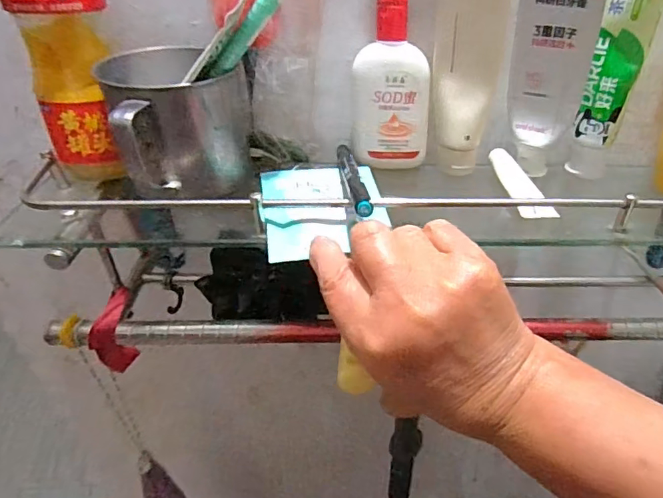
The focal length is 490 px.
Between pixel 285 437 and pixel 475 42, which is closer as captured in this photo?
pixel 475 42

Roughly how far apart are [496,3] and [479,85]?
0.187ft

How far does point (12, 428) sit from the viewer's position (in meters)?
1.561

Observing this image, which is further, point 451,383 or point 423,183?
point 423,183

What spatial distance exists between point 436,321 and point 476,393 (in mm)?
48

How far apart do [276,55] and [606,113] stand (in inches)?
10.21

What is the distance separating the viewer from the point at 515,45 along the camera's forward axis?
1.164ft

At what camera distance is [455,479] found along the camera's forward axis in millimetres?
723

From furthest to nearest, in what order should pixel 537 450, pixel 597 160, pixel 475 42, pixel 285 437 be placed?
pixel 285 437, pixel 597 160, pixel 475 42, pixel 537 450

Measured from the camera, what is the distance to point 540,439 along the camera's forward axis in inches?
9.35

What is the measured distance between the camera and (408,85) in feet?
1.238

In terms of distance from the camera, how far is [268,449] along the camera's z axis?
2.316 feet

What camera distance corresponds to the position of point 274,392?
672 millimetres

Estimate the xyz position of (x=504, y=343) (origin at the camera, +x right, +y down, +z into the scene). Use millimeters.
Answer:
(92, 50, 248)

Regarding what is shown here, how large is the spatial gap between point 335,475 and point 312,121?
524mm

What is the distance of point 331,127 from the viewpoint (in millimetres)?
430

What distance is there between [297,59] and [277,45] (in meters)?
0.018

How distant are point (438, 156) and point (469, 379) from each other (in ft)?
0.723

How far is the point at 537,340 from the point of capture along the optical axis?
0.858ft

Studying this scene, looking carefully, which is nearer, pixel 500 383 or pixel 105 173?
pixel 500 383

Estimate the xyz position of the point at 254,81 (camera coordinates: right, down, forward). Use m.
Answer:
(-0.055, -0.129, 0.401)

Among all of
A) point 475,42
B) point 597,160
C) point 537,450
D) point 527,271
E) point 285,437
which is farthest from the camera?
point 285,437

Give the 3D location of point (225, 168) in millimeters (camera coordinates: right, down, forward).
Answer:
(-73, -58, 380)
